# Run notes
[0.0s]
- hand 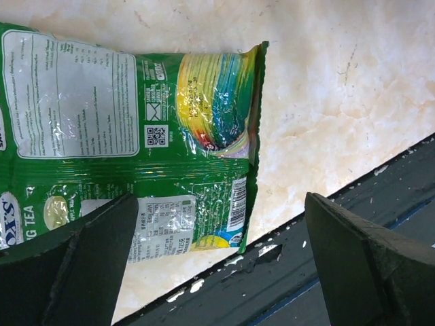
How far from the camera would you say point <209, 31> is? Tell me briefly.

Depth: 18.0 centimeters.

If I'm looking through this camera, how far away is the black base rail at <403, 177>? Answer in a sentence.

It's about 27.5 centimeters away.

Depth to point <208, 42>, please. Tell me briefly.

18.2 centimeters from the camera.

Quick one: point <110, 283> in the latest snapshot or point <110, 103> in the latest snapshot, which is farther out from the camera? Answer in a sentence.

Point <110, 103> in the latest snapshot is further.

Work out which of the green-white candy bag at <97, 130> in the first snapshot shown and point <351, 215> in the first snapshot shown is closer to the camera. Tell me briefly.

Looks like point <351, 215> in the first snapshot shown.

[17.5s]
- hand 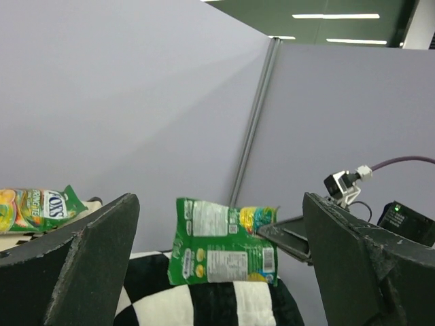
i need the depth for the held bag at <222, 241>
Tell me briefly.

43.6 centimeters or so.

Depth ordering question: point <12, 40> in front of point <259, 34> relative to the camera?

Yes.

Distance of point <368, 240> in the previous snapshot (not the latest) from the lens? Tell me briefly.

Depth: 8.7 centimeters.

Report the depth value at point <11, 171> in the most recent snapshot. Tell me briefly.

Somewhere near 67.3 centimeters.

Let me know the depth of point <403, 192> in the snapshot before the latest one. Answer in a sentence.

The depth is 27.9 centimeters.

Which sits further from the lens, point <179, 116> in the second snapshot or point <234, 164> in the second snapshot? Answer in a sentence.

It would be point <234, 164> in the second snapshot.

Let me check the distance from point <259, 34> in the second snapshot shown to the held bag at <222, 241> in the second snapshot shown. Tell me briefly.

About 85.3 centimeters, straight-line.

